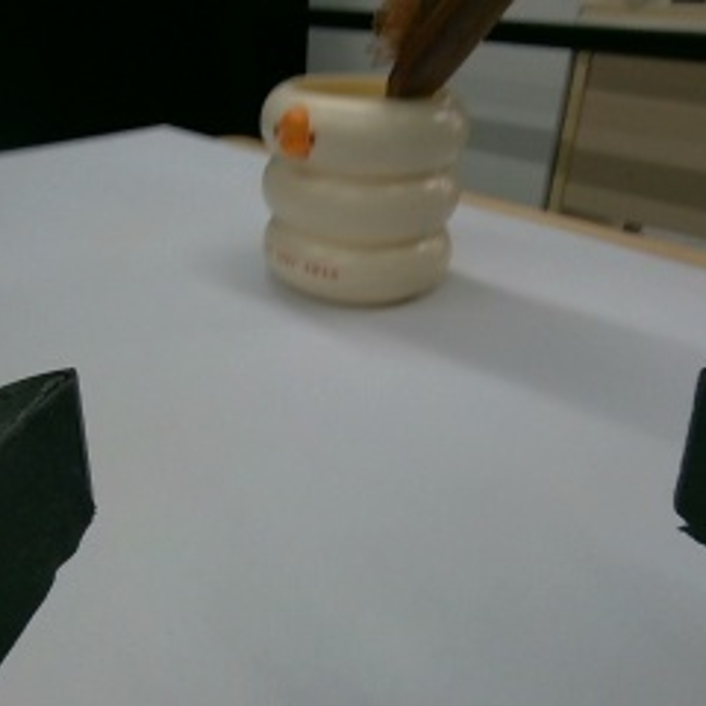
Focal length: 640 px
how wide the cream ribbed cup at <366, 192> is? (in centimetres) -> Around 9.6 centimetres.
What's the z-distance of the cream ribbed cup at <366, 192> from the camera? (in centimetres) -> Around 29.4 centimetres.
